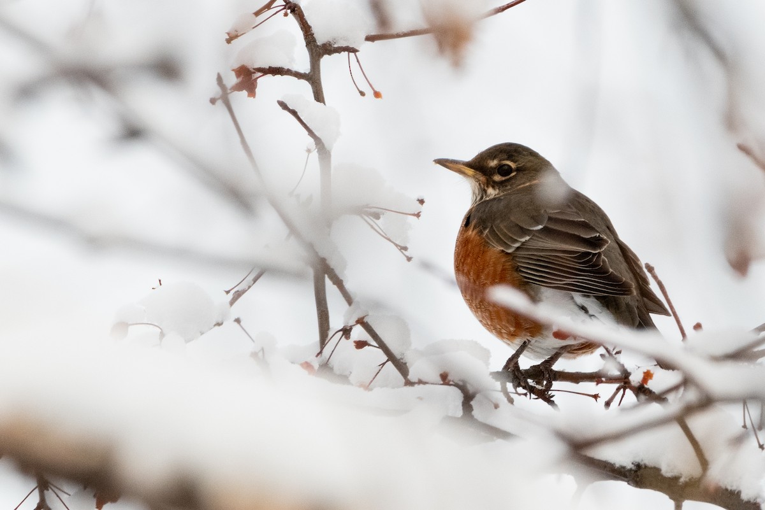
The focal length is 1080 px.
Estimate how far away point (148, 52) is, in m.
0.44
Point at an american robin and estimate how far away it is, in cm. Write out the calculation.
Position in the image: (542, 253)
Edges: (455, 160), (630, 326)
Apparent span = √((630 - 455)² + (326 - 160)²) = 241 px
Real span ≈ 13.2 cm
Distance from the camera = focal length × real span / apparent span = 1080 × 13.2 / 241 = 59.2 cm
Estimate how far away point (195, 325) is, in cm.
41.6
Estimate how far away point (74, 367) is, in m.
0.28
